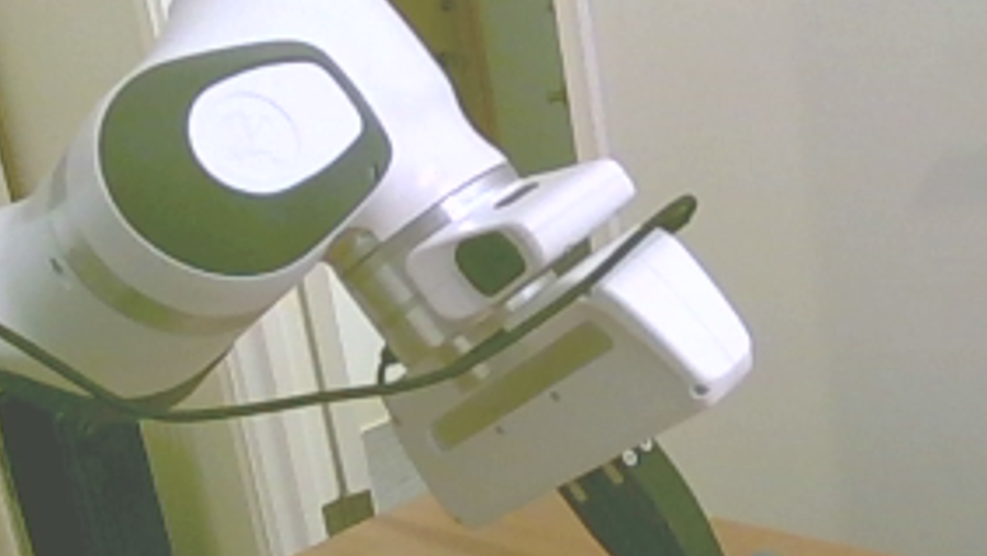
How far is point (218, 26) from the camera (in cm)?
51.6
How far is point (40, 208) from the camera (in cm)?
50.5
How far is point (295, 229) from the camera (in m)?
0.483
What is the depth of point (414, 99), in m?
0.551
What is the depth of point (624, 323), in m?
0.518
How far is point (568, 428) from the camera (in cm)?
57.0
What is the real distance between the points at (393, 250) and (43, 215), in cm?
12.7
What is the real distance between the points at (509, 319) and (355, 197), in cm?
7.8
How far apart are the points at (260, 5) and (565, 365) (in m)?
0.183
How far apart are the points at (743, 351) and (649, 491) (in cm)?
8.2
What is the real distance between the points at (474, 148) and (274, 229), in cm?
11.0
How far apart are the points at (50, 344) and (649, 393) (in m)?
0.230
